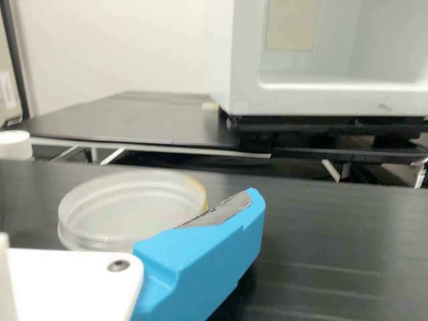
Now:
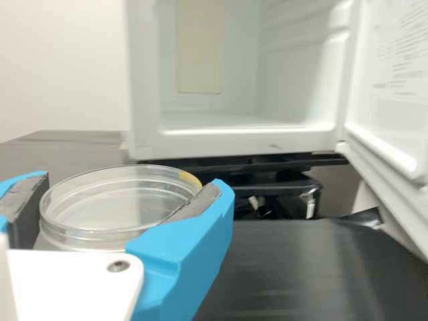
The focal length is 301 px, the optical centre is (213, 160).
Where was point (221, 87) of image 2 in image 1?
[313, 44]
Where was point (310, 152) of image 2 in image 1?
[423, 117]
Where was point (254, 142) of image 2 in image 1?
[360, 101]
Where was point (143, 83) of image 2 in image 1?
[247, 32]
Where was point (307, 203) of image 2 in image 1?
[417, 174]
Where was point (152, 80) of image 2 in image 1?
[257, 29]
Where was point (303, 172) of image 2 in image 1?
[411, 140]
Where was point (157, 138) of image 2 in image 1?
[255, 92]
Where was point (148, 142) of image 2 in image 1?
[246, 96]
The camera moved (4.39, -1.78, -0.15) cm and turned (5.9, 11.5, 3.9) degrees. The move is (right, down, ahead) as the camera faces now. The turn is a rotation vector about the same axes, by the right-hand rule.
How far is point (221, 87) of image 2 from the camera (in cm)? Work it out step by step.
Match in image 1: (313, 44)
Lens distortion: small
With the camera's turn undone = (313, 44) rotated by (-5.9, -11.5, -3.9) degrees = (241, 78)
Parallax in x = 241 - 221 = 20 px
Pixels from centre = 241 - 213 = 28 px
Depth = (focal length * move right - pixels from centre * move ahead) / parallax = (301 * 4.39 - 28 * (-0.15)) / 20 = (1321.39 - (-4.2)) / 20 = 1325.59 / 20 = 66.3 cm
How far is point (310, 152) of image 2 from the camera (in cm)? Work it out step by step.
Match in image 1: (423, 117)
Lens distortion: small
With the camera's turn undone = (423, 117) rotated by (-5.9, -11.5, -3.9) degrees = (340, 141)
Parallax in x = 340 - 310 = 30 px
Pixels from centre = 340 - 213 = 127 px
Depth = (focal length * move right - pixels from centre * move ahead) / parallax = (301 * 4.39 - 127 * (-0.15)) / 30 = (1321.39 - (-19.05)) / 30 = 1340.44 / 30 = 44.7 cm
